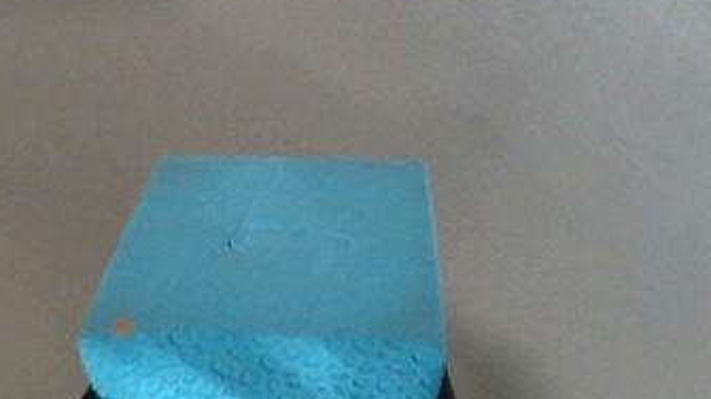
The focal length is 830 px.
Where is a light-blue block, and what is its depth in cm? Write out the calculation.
Pixel: (262, 338)
Edge pixels: (90, 376), (440, 376)
Size in the image = 440 − 90 = 350 px
True size ≈ 5.5 cm
Depth = focal length × true size / size in the image = 830 × 5.5 / 350 = 13.0 cm
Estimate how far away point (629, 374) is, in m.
0.478
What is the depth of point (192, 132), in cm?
36.0
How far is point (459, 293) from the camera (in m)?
0.429
